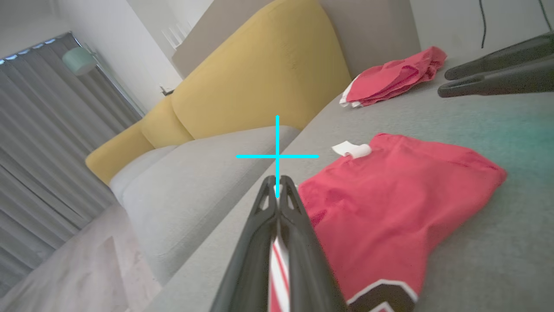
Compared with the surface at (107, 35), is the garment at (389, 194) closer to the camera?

yes

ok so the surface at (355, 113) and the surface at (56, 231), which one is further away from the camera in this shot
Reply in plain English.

The surface at (56, 231).

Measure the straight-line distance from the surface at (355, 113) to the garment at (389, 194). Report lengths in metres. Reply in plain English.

They're about 0.26 m apart.

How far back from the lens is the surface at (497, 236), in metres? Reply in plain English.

Somewhere near 0.14 m.

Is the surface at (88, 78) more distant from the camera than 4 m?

no

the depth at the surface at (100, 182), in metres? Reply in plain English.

Approximately 2.68 m.

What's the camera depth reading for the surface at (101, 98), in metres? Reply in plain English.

About 2.67 m from the camera.

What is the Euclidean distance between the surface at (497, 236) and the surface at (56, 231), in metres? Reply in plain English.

That's roughly 3.67 m.

